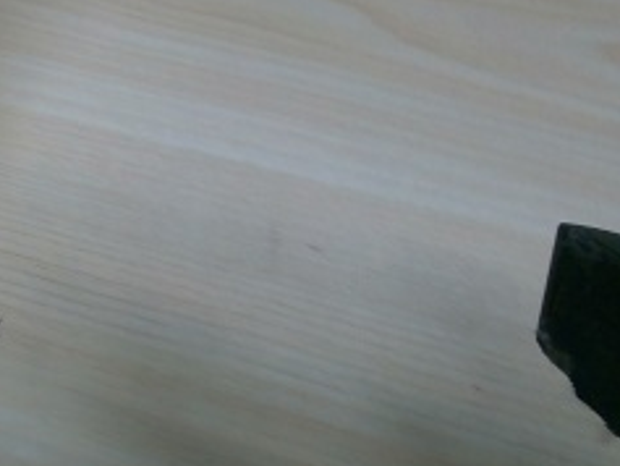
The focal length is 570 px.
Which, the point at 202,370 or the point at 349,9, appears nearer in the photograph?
the point at 202,370

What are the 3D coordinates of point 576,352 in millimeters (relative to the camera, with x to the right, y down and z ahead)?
(37, 17, 88)

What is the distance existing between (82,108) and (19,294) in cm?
5.5

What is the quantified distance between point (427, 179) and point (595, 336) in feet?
0.230

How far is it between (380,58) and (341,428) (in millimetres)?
100

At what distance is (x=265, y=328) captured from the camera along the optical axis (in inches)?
5.02

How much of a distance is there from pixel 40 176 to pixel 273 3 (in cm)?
8.7

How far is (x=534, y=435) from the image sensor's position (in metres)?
0.125

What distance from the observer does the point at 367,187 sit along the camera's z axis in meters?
0.146

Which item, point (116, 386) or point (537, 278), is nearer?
point (116, 386)

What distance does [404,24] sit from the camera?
0.171m

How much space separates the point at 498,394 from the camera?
12.8cm

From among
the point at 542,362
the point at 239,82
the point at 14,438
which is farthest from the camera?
the point at 239,82

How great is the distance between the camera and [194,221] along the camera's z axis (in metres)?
0.137

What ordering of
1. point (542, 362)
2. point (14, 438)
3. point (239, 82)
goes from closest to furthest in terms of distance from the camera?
point (14, 438) → point (542, 362) → point (239, 82)

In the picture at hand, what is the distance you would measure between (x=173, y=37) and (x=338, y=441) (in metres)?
0.117

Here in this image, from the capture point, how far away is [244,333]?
12.7 centimetres

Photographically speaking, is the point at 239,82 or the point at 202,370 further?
the point at 239,82

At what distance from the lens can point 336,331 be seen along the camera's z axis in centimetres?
12.9

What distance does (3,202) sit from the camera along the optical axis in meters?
0.133

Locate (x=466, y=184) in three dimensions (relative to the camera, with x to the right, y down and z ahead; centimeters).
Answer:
(3.8, -1.2, 14.9)

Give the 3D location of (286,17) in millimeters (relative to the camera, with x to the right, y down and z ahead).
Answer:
(-7, -65, 169)

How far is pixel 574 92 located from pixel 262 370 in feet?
0.370
